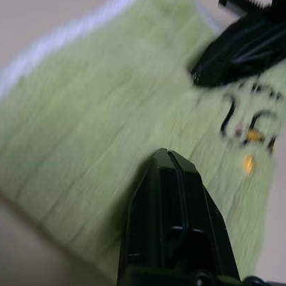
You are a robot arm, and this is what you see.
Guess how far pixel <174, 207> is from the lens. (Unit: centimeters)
It's 9.1 cm away.
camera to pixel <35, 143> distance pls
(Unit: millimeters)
It's about 125 mm away.
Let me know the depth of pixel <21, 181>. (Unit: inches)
Estimated at 4.6 in.
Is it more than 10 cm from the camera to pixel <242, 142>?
yes
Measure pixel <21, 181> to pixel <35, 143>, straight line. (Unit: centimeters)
It comes to 1.8 cm.
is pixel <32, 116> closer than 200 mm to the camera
yes
